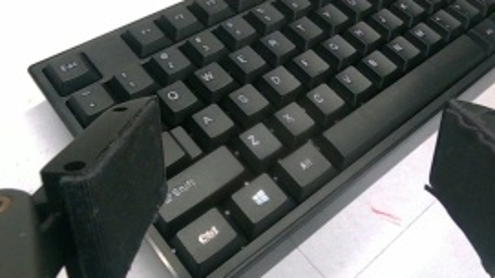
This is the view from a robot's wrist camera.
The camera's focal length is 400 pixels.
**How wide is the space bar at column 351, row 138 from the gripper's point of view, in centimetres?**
Roughly 1.7 centimetres.

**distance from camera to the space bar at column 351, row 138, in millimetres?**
Estimated at 167 millimetres.

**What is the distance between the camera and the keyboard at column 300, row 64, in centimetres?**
Depth: 18.4 centimetres.

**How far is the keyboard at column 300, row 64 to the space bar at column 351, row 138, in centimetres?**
Roughly 4.4 centimetres in a straight line.

